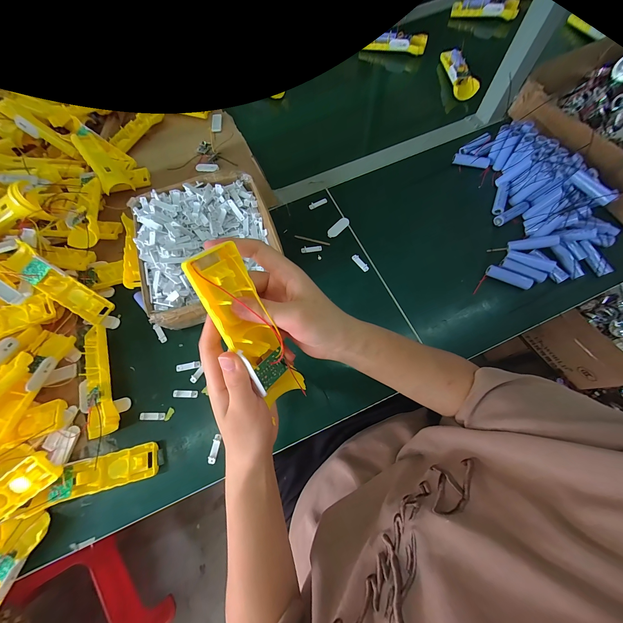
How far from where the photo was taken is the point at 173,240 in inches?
16.03

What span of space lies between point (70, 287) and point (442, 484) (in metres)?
0.573

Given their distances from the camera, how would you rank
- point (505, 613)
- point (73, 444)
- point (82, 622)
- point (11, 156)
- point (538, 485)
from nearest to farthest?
point (505, 613)
point (538, 485)
point (73, 444)
point (11, 156)
point (82, 622)

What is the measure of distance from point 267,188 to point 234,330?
1.333 feet

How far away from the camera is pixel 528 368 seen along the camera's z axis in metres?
0.921

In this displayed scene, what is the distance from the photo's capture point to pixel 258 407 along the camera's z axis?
22.0 centimetres

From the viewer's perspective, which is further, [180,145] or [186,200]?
[180,145]

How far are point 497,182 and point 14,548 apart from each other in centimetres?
90.9

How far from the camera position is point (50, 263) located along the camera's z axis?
41.7cm

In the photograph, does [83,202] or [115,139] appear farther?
[115,139]

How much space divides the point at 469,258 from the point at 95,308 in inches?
24.87

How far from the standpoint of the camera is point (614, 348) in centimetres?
62.5

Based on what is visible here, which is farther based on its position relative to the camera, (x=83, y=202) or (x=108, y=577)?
(x=108, y=577)

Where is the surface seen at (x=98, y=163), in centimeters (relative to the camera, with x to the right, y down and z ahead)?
(-41.1, -28.5, 51.0)

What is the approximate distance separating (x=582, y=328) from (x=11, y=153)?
133.9cm

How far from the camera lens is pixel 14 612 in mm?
600

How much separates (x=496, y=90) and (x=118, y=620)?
1.603 meters

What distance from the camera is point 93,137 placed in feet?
1.766

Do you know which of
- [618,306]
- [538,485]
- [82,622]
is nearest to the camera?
[538,485]

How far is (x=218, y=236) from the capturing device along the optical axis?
44.3cm

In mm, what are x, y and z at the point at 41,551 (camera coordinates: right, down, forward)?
(-343, 305, 336)

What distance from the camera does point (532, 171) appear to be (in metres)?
0.438

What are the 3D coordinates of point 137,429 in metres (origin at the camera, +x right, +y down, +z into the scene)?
(-0.254, 0.173, 0.386)
